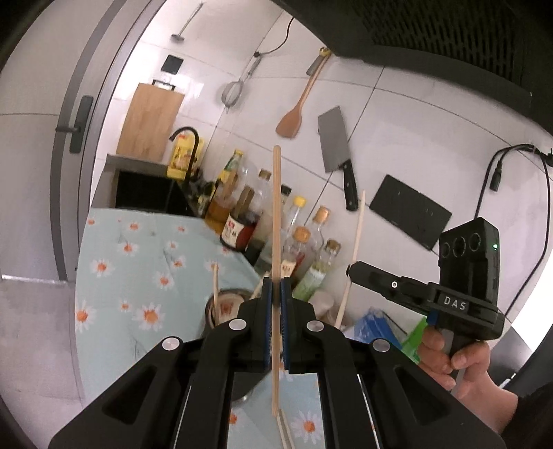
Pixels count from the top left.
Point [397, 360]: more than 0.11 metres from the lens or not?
Nope.
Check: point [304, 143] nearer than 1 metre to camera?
Yep.
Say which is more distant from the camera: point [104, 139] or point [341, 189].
Point [104, 139].
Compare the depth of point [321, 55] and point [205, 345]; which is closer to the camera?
Point [205, 345].
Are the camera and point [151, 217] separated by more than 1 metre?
Nope.
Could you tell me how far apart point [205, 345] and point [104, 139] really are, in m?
Around 1.116 metres.
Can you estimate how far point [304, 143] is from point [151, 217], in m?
Around 0.520 metres.
